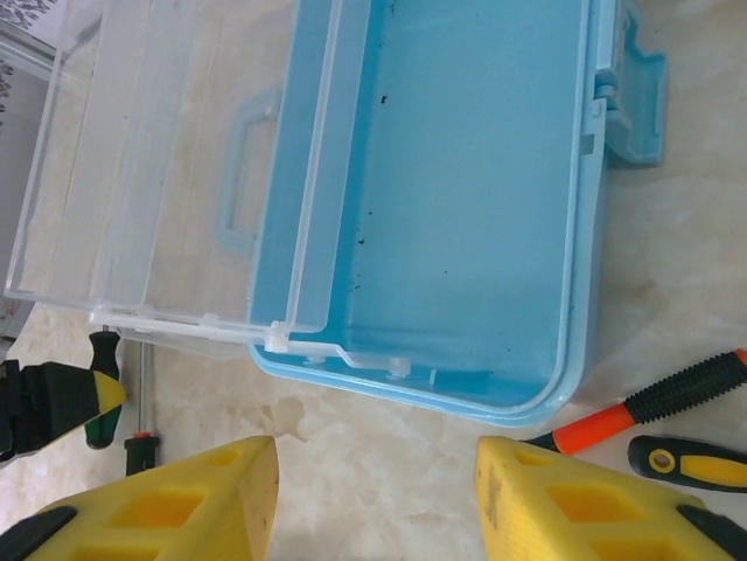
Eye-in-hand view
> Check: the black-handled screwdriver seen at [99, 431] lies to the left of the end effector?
Yes
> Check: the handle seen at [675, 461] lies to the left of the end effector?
No
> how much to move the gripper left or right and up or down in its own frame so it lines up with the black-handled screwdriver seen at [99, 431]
Left 229mm and down 203mm
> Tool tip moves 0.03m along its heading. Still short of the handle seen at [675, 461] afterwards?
Yes
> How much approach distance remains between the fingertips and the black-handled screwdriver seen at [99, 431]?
222mm
